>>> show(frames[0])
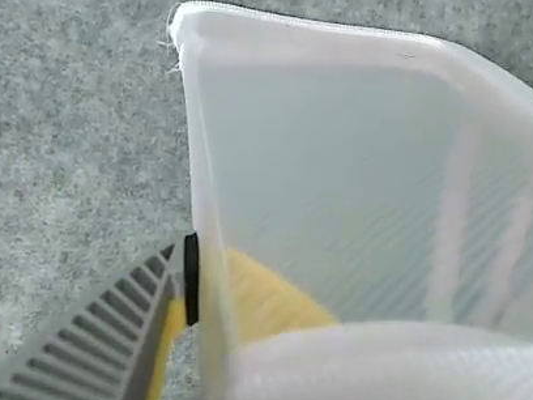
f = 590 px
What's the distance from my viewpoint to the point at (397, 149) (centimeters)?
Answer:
20.3 centimetres
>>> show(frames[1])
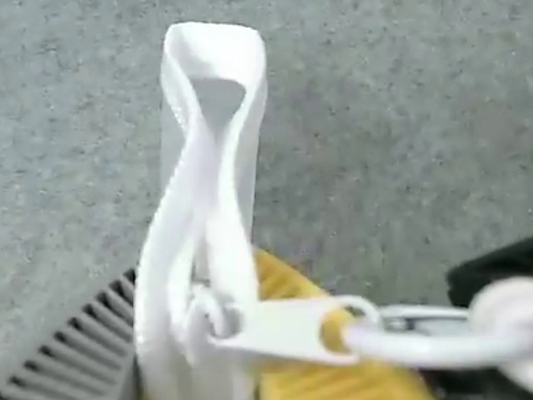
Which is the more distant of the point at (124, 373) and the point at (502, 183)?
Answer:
the point at (502, 183)
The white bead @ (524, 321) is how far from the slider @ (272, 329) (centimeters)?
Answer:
3.8 centimetres
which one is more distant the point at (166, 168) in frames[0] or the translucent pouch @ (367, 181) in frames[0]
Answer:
the point at (166, 168) in frames[0]
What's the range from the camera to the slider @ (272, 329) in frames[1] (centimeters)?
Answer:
10.3 centimetres
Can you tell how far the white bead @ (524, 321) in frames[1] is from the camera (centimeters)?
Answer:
9.2 centimetres
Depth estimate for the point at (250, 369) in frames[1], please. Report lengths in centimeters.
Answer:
10.4 centimetres
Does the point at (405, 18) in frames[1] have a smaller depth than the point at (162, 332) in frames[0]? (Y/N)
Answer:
N
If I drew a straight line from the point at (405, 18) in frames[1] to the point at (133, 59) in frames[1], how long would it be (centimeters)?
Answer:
20.1 centimetres
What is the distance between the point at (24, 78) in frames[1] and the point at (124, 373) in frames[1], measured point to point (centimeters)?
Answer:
33.9 centimetres
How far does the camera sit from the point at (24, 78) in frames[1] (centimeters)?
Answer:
38.4 centimetres
